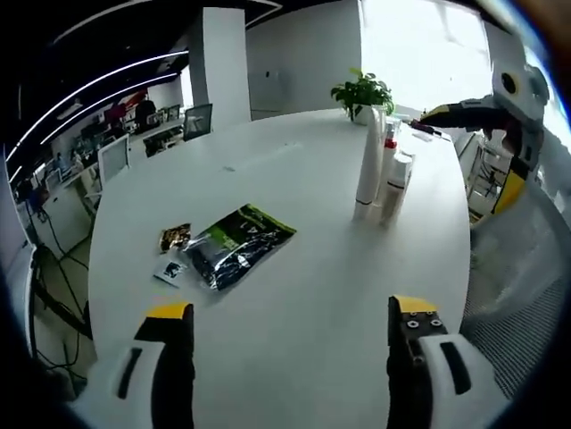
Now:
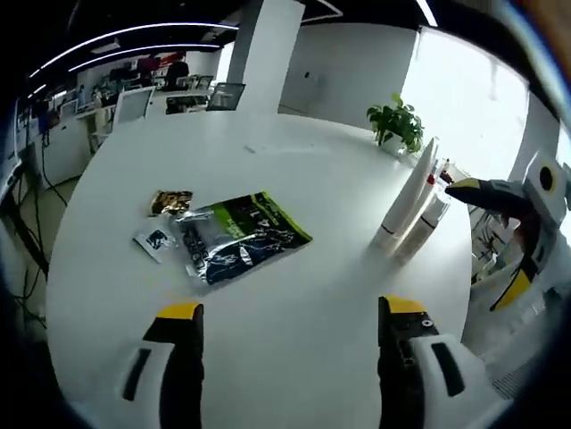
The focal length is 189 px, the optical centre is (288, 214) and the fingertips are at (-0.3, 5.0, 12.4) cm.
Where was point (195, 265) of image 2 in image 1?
[206, 280]
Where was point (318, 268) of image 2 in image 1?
[306, 254]
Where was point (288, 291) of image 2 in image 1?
[284, 280]
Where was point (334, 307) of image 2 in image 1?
[326, 283]
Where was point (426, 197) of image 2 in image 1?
[390, 162]
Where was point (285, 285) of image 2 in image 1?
[280, 275]
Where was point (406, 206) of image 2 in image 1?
[370, 177]
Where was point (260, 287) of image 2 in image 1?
[259, 284]
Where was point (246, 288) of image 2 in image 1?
[248, 288]
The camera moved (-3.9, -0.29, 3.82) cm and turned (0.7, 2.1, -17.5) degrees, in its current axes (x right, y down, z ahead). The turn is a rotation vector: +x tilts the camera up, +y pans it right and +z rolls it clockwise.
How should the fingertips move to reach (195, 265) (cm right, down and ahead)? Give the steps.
Match in image 1: (206, 280)
Lens distortion: too large to triangulate
Depth by eye ~ 18.0 cm
Right of the camera ~ -10.0 cm
Down from the camera ~ 5.5 cm
From the fingertips = (right, down, depth) - fingertips = (-10.0, 5.5, 18.0) - (-0.3, 5.0, 12.4) = (-9.7, 0.5, 5.6) cm
Between the fingers? no
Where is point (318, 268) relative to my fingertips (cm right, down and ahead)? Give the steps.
Match in image 1: (306, 254)
Lens distortion: small
With the camera's turn undone = (306, 254) rotated by (-0.7, -2.1, 17.5) degrees = (286, 259)
Parallax in x = 286 - 318 = -32 px
Pixels from centre = 286 - 288 = -2 px
Depth = (focal length * move right - pixels from centre * move ahead) / parallax = (189 * (-3.9) - (-2) * 3.82) / (-32) = (-737.1 - (-7.64)) / (-32) = -729.46 / (-32) = 22.8 cm
Right of the camera ~ 3.7 cm
Down from the camera ~ 6.8 cm
From the fingertips = (right, down, depth) - fingertips = (3.7, 6.8, 22.8) - (-0.3, 5.0, 12.4) = (4.0, 1.8, 10.4) cm
Between the fingers? no
